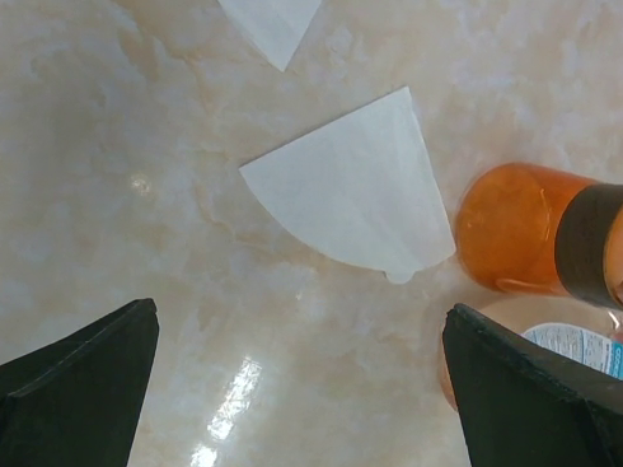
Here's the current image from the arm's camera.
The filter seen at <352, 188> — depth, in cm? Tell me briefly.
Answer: Its depth is about 31 cm.
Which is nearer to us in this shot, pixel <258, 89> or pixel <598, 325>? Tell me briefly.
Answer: Pixel <258, 89> is nearer.
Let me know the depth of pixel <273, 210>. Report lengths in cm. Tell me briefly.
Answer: About 29 cm from the camera.
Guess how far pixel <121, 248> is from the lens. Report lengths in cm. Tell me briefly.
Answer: Close to 26 cm.
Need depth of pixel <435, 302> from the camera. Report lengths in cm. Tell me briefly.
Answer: Roughly 34 cm.
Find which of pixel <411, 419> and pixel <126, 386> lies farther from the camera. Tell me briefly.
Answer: That's pixel <411, 419>.
